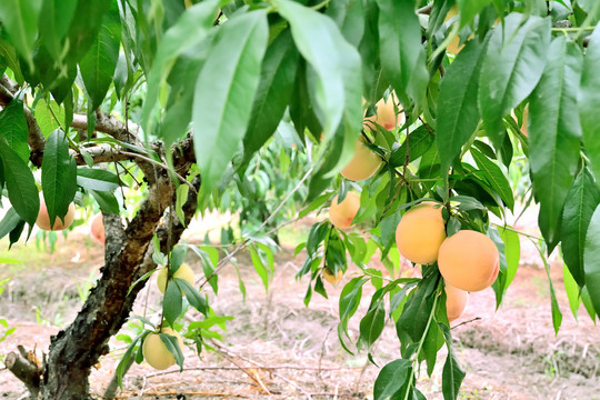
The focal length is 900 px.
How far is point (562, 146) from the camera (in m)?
0.651
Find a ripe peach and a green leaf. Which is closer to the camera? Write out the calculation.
Ripe peach: at (421, 232), depth ≈ 97.1 cm
Green leaf: at (556, 133), depth ≈ 65.3 cm
Depths: 65.3 < 97.1
Closer: green leaf
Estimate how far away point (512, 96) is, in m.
0.661
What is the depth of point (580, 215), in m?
0.777
